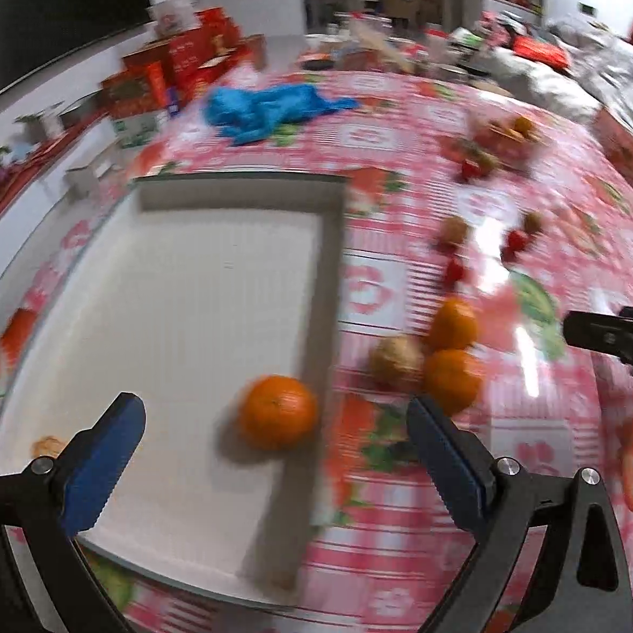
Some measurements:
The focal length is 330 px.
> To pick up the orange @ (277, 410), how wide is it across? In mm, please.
39 mm
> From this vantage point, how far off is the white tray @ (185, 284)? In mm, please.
245 mm
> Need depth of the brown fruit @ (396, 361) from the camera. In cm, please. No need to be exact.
17 cm
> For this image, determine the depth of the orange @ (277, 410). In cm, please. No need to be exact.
15 cm
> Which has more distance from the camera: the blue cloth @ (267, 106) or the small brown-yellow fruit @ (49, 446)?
The blue cloth
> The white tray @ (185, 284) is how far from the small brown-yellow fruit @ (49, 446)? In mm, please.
154 mm
